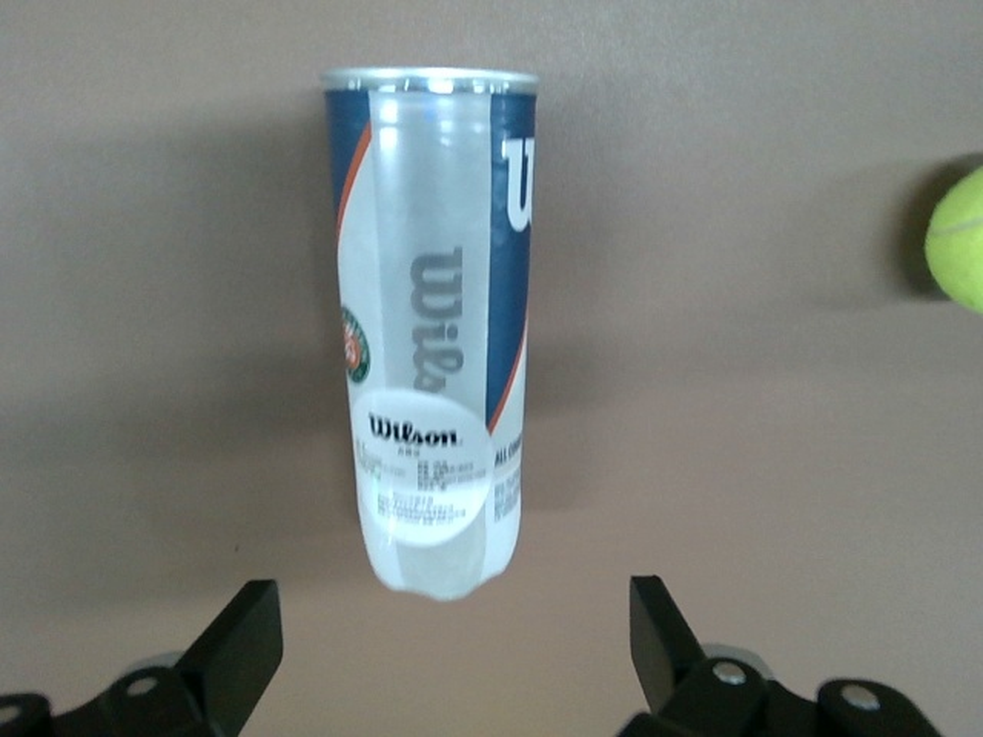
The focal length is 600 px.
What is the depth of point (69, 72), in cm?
23.5
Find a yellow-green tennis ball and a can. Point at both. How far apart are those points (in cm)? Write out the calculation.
Yellow-green tennis ball: at (954, 241), depth ≈ 23.9 cm
Can: at (432, 142), depth ≈ 18.0 cm
Offset in the image plane ≈ 20.6 cm
Depth offset = 23.9 − 18.0 = 5.9 cm
Straight-line distance = √(offset in the image plane² + depth offset²) = √(20.6² + 5.9²) = 21.4 cm
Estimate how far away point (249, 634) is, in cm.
13.0
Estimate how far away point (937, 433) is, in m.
0.316
